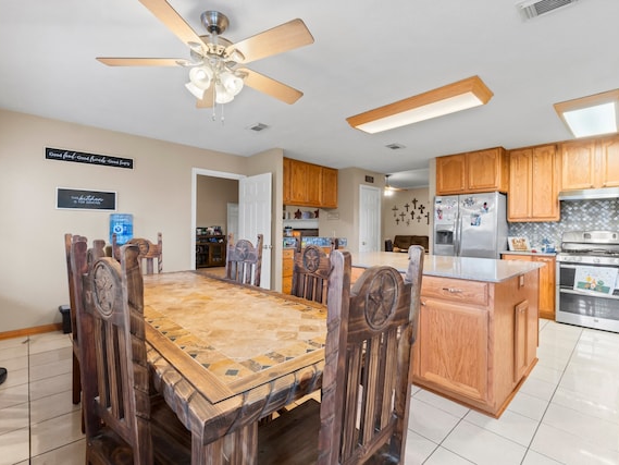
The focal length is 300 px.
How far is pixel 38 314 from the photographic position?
11.0 feet

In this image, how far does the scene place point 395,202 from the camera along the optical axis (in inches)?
382

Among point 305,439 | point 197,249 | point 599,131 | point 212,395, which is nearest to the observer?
point 212,395

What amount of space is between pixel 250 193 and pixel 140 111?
2088 mm

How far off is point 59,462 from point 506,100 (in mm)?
4271

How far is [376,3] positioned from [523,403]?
2.78 m

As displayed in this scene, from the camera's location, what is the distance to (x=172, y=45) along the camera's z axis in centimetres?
211

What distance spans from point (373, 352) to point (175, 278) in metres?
2.06

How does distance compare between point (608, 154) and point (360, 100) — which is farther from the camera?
point (608, 154)

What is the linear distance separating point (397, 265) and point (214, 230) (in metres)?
6.91

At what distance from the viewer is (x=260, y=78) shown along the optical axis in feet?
6.50

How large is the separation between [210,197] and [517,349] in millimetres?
7807

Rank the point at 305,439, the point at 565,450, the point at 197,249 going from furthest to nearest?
the point at 197,249, the point at 565,450, the point at 305,439

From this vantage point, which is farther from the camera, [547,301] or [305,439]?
[547,301]

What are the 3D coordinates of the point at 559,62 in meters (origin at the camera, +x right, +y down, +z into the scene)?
(1.86, -1.27, 2.29)

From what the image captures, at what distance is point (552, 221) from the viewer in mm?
4546

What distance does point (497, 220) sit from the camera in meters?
4.50

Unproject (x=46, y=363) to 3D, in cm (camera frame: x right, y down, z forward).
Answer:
(-232, 115, 260)

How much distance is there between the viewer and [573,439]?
5.83ft

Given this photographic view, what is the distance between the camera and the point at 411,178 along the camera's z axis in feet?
25.0

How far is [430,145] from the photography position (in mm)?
4461

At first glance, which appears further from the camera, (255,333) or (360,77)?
(360,77)

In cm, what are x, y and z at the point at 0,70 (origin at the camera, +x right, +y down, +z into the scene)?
(-249, -130, 237)
